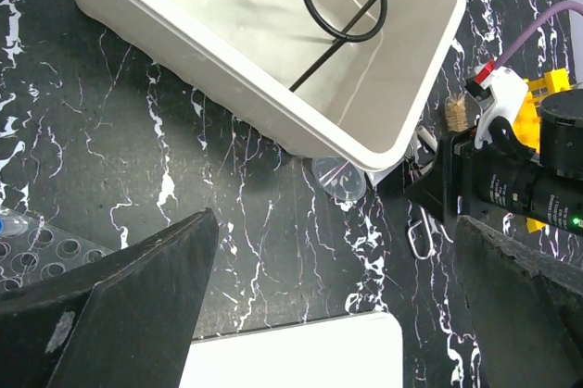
Could you work out how far sideways the hand must move to line up with the white bin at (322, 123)? -> 9mm left, more or less.
What's the camera's distance to the white bin? -> It's about 278mm away.
